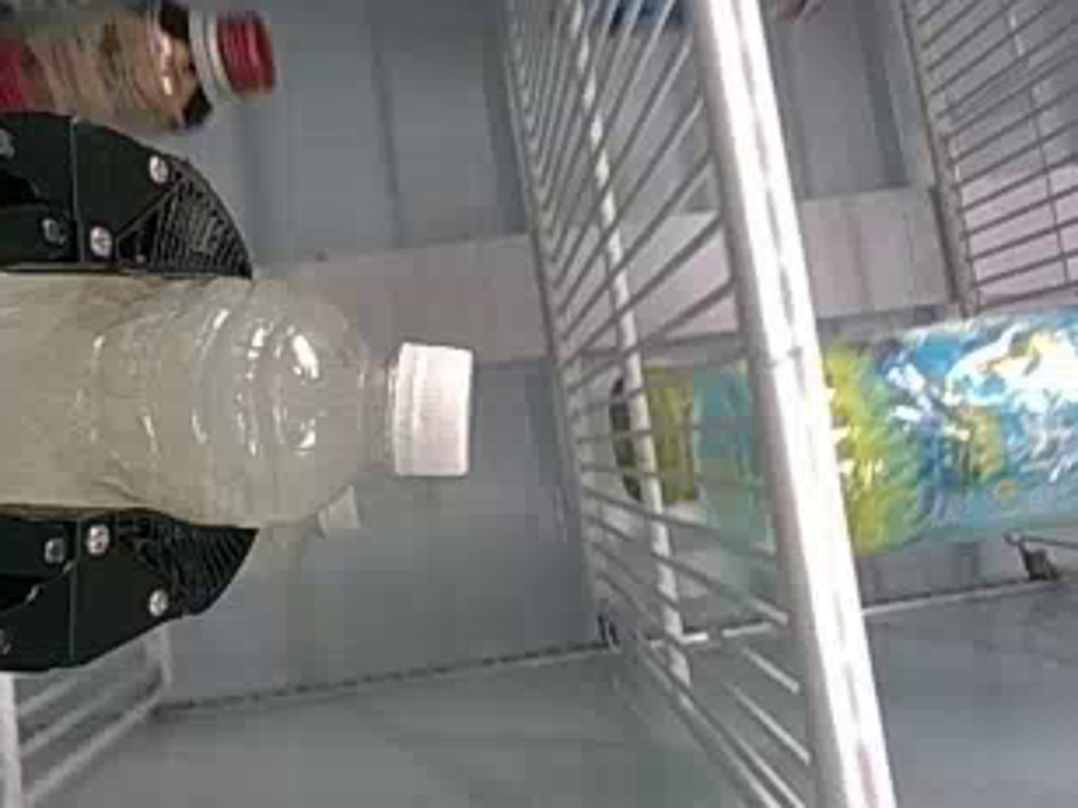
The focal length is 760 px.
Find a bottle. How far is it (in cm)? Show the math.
Location: (197, 397)
Endpoints: (164, 510), (169, 283)
Size in pixels = √((169 - 164)² + (510 - 283)²) = 227 px
True size ≈ 4.5 cm
Distance = focal length · true size / size in pixels = 760 · 4.5 / 227 = 15.1 cm
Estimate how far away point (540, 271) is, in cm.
50.3
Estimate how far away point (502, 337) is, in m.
0.503
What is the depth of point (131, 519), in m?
0.143
